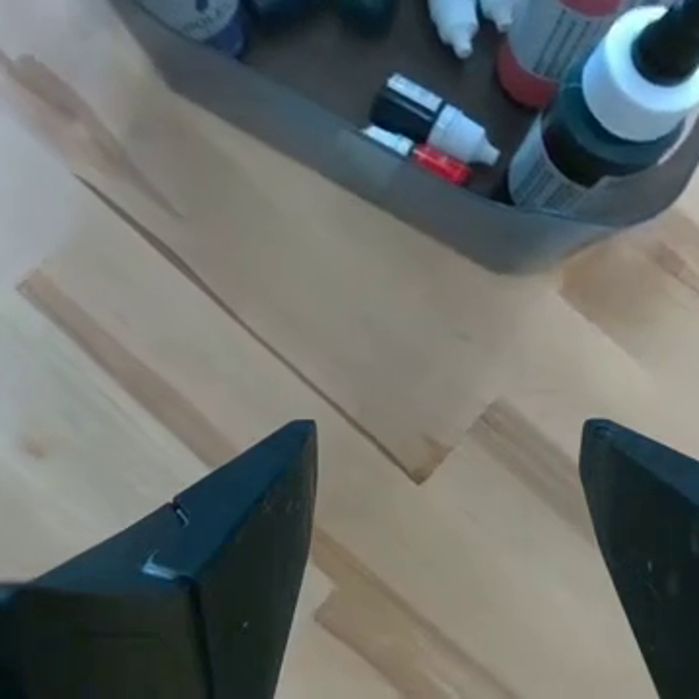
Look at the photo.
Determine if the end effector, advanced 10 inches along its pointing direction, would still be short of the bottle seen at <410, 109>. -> No
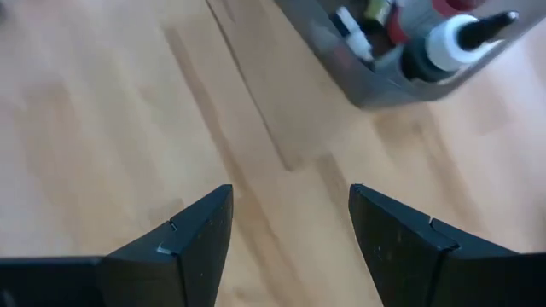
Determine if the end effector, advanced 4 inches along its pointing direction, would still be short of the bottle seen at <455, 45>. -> No
